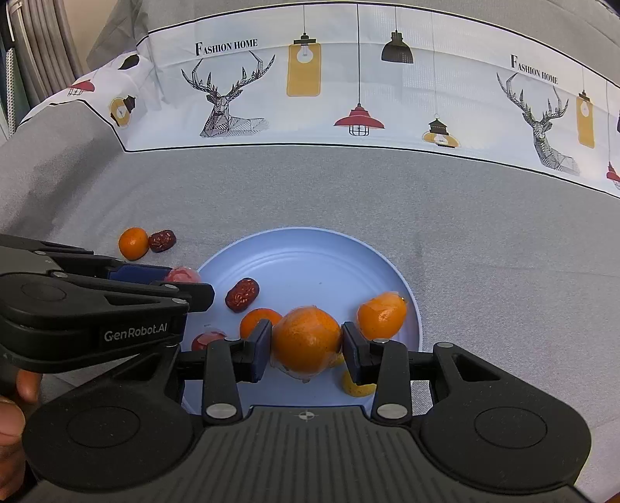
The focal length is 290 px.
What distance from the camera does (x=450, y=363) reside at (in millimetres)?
76

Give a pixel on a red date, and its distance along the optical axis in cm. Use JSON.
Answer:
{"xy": [242, 295], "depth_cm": 24.3}

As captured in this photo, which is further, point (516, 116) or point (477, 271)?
point (516, 116)

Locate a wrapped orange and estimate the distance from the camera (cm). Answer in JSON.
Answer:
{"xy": [305, 339], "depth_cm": 12.9}

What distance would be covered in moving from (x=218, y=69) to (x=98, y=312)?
0.562m

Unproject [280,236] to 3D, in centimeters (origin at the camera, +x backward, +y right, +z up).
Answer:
(-27.4, -2.4, 2.1)

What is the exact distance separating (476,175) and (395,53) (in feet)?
0.856

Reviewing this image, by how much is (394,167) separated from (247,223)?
0.210 meters

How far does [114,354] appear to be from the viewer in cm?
8.3

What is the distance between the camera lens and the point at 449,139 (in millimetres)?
409

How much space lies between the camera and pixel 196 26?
0.409 metres

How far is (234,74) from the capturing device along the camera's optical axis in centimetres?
46.7

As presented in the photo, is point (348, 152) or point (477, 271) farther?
point (348, 152)

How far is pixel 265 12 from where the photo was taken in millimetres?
394

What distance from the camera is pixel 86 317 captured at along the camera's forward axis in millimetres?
70

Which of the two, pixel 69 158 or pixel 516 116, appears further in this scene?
pixel 516 116

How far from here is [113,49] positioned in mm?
489

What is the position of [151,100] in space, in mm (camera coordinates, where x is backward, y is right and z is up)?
(-487, -329, 338)

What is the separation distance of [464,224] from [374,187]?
0.119 m
